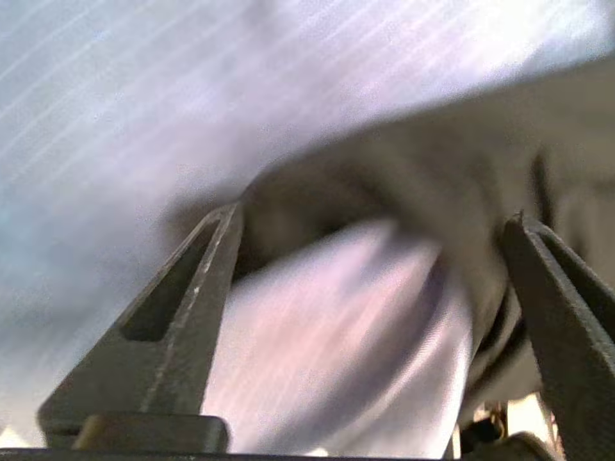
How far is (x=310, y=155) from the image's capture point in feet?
0.485

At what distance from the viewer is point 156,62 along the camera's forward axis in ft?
0.430

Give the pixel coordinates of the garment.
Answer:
[602,147]

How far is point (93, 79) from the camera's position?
12.8cm

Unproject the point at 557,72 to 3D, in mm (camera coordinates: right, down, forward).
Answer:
(108, -68, 172)

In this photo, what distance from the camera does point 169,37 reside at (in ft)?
0.430

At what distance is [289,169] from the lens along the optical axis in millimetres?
147

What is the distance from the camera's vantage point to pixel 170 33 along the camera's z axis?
13.1cm

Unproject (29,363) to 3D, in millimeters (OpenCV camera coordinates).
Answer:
(-88, 43, 139)

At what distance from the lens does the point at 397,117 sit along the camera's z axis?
0.514 feet

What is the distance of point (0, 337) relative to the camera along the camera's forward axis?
0.135 meters
